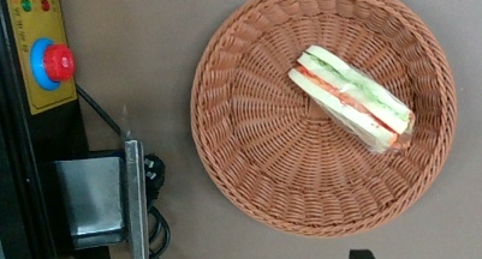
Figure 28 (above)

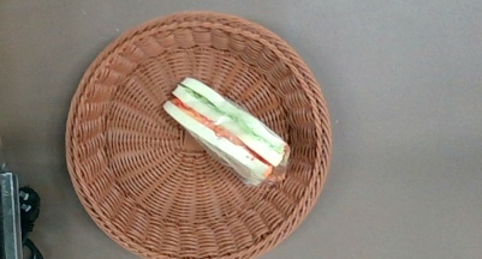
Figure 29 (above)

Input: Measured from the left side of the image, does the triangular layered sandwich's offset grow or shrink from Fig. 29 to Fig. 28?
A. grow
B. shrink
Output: A.
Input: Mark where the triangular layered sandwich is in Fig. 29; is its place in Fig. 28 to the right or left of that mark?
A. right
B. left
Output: A.
